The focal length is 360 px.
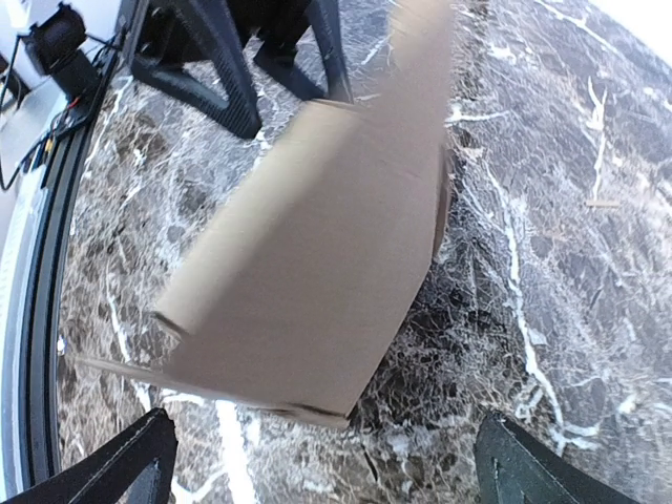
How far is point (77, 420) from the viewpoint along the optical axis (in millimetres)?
201

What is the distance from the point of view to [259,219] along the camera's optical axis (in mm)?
117

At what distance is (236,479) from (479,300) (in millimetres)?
172

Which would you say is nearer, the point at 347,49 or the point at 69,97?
the point at 347,49

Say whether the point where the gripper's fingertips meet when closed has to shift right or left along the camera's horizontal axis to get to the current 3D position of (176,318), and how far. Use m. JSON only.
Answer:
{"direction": "left", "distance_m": 0.048}

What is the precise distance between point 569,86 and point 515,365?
0.264 metres

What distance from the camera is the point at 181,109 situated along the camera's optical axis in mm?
337

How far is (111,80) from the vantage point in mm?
428

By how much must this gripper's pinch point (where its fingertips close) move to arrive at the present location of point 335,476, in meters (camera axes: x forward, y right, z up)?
(0.071, 0.004, -0.066)

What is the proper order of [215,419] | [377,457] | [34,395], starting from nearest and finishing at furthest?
[377,457] < [215,419] < [34,395]

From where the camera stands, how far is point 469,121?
0.256 meters

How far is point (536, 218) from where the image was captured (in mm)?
209

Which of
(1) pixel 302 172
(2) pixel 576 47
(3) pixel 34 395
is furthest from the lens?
(2) pixel 576 47

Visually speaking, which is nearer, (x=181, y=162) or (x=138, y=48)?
(x=138, y=48)

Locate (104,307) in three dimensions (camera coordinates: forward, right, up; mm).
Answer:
(241, -172, -42)

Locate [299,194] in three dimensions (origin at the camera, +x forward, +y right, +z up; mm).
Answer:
(121, -9, 20)

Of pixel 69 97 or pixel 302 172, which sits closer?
pixel 302 172

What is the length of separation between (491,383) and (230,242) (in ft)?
0.499

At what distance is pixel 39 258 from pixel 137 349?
181 mm

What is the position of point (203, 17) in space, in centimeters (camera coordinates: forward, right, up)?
(10.9, -4.6, 8.7)

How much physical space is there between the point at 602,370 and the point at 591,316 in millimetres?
33

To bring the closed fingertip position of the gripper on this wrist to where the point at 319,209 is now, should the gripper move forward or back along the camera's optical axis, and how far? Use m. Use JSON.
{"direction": "forward", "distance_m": 0.030}

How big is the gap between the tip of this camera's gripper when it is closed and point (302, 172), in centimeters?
8.5

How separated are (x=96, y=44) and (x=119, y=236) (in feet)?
1.785

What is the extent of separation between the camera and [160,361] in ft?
0.698

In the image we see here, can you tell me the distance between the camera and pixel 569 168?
220 millimetres

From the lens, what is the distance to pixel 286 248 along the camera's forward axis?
12.0 centimetres
